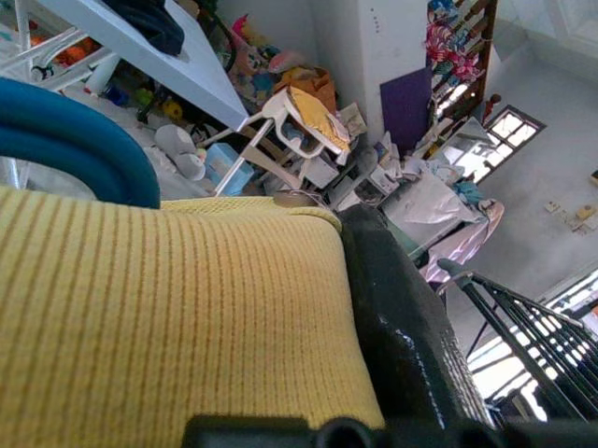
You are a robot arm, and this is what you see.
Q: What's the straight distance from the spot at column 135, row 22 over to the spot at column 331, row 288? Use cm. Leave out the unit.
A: 83.1
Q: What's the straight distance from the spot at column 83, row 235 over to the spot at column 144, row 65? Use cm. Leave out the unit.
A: 78.1
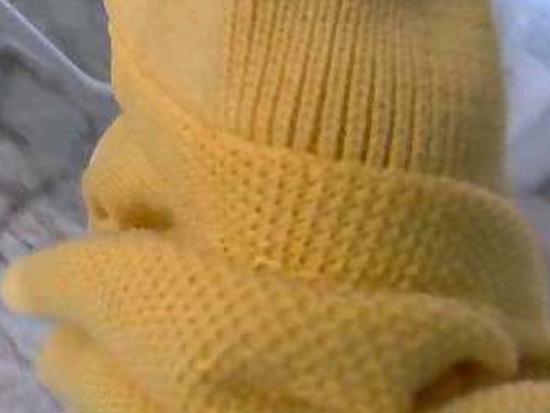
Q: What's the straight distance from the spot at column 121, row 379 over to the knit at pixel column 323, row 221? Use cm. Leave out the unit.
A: 2.6
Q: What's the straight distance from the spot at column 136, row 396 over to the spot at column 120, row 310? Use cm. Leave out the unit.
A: 0.9
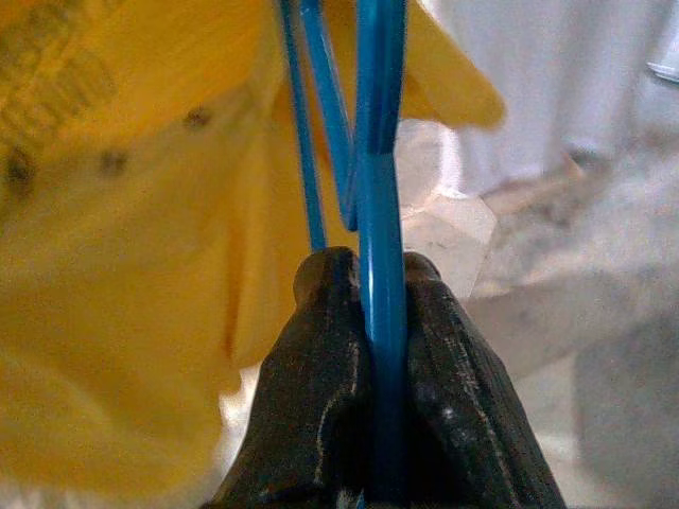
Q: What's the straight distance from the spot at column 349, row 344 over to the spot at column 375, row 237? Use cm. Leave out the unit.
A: 1.7
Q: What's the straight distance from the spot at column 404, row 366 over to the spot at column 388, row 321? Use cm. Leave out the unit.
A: 0.7
